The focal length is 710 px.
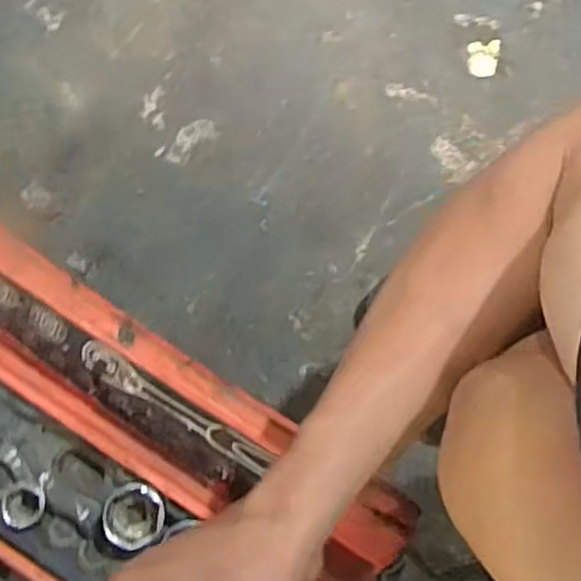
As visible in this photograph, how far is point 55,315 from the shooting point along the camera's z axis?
0.499 meters

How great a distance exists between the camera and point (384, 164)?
676 mm

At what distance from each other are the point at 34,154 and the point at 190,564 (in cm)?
47.7

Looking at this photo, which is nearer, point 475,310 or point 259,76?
point 475,310

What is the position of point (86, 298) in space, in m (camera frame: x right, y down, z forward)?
(-0.140, 0.006, 0.486)

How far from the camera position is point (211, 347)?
2.214 feet

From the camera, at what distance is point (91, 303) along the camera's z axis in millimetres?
485

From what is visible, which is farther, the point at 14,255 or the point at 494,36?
the point at 494,36

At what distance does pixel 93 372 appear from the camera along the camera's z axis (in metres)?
0.520

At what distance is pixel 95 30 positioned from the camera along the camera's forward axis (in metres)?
0.678

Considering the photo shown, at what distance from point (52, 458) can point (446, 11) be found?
0.535 meters

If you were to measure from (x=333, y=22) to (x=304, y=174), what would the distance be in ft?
0.491

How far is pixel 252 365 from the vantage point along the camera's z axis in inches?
26.57

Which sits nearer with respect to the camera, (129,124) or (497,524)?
(497,524)

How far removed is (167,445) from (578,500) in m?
0.350

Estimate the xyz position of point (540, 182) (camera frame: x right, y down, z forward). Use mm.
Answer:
(112, -49, 326)

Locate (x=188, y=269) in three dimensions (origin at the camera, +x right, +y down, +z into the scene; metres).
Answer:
(-0.098, -0.020, 0.680)

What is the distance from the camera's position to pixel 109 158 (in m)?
0.675

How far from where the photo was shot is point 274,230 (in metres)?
0.679

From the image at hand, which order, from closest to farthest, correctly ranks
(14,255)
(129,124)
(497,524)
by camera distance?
(497,524)
(14,255)
(129,124)

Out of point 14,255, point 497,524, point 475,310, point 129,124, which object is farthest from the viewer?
point 129,124

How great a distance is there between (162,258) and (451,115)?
1.007 feet

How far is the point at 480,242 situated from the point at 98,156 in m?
0.447
